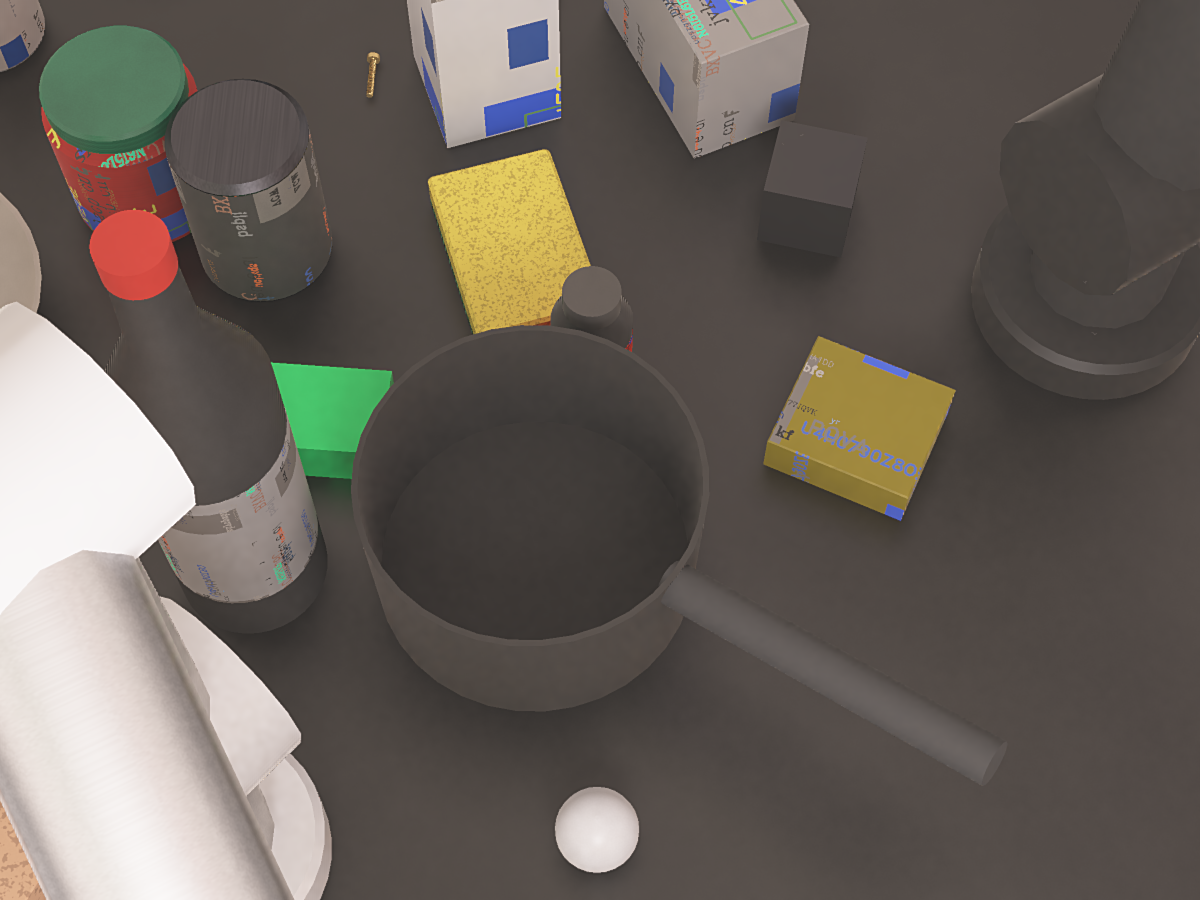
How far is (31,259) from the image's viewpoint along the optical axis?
1.031m

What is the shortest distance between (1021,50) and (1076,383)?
239 mm

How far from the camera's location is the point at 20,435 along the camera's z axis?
1.790 feet

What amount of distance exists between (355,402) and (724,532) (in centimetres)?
20.4

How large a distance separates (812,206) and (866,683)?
30.9cm

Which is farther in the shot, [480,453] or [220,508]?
[480,453]

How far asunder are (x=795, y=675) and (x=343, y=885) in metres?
0.242

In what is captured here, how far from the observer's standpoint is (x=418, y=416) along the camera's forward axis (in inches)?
38.22

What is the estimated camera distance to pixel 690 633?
976 millimetres

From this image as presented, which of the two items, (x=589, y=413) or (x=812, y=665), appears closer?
(x=812, y=665)

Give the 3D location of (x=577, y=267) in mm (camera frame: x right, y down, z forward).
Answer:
(-12, -100, 1048)

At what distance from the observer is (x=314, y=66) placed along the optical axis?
3.741 ft

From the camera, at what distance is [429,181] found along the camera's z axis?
1075mm

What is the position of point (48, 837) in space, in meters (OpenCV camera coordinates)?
(-0.158, 0.111, 0.550)

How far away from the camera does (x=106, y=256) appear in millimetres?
722

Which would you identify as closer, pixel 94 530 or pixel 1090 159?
pixel 94 530

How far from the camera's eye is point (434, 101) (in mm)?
1108

